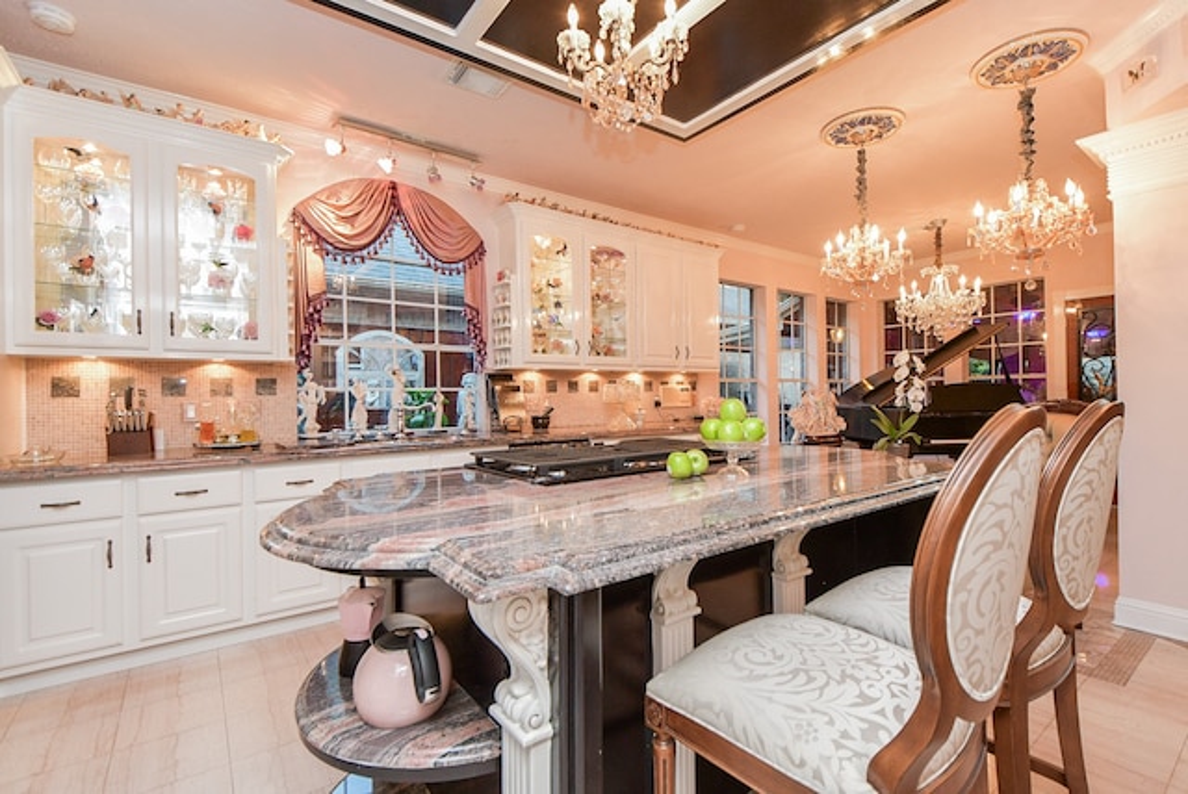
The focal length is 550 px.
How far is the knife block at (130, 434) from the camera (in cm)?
281.6
